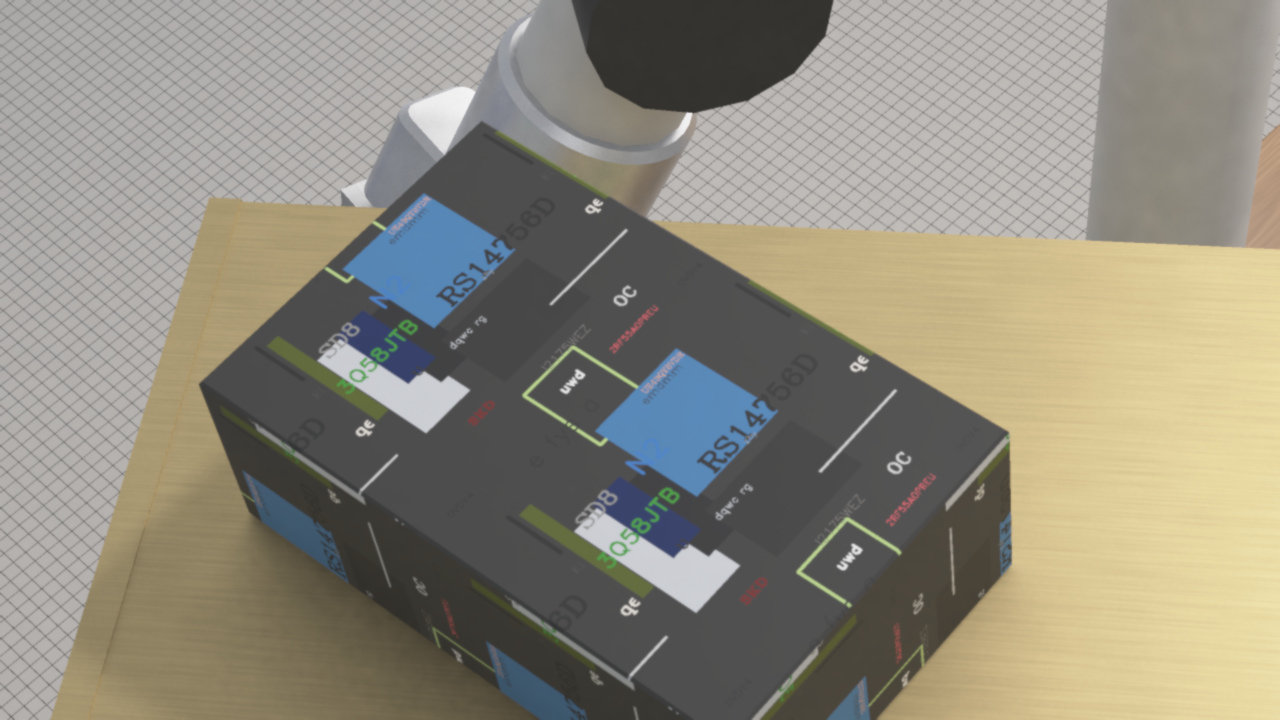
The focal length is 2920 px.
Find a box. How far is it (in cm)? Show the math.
Pixel: (610, 459)
Endpoints: (296, 293), (924, 663)
Apparent size = √((924 − 296)² + (663 − 293)²) = 729 px
Physical size ≈ 17.1 cm
Depth = focal length × physical size / apparent size = 2920 × 17.1 / 729 = 68.5 cm
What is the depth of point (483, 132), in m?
0.713
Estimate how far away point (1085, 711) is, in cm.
66.2
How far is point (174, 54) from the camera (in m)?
2.821
